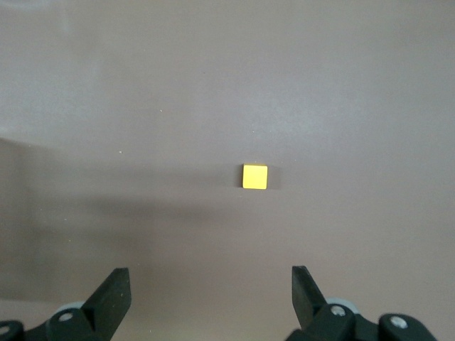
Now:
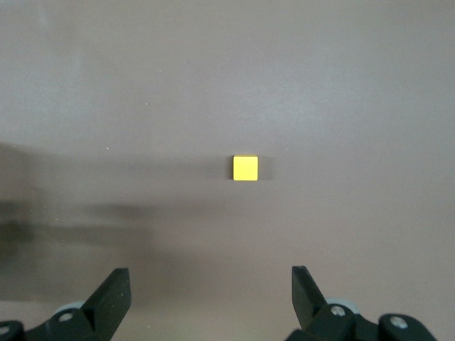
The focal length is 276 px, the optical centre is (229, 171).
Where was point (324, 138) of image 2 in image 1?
[331, 150]
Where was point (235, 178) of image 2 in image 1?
[244, 186]
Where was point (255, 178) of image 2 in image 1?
[264, 187]
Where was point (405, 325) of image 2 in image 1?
on the gripper
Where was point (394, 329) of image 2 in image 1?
on the gripper
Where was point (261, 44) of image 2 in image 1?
[275, 59]
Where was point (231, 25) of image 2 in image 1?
[246, 39]
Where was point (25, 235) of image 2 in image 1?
[33, 234]
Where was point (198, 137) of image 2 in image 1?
[210, 145]
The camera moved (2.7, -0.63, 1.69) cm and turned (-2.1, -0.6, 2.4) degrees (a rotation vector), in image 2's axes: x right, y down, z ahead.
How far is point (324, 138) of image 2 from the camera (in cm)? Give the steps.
In image 1: (331, 150)
Lens distortion: small
With the camera's turn undone = (331, 150) rotated by (2.1, 0.6, -2.4) degrees = (333, 135)
Parallax in x = 333 - 324 = 9 px, too small to triangulate
Depth: about 59.7 cm
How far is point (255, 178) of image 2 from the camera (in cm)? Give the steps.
In image 1: (264, 187)
Lens distortion: small
With the camera's turn undone = (264, 187) rotated by (2.1, 0.6, -2.4) degrees = (267, 175)
Parallax in x = 267 - 255 = 12 px
Pixels from centre = 267 - 229 = 38 px
Depth = (focal length * move right - pixels from centre * move ahead) / parallax = (276 * 2.7 - 38 * 1.69) / 12 = (745.2 - 64.22) / 12 = 680.98 / 12 = 56.7 cm
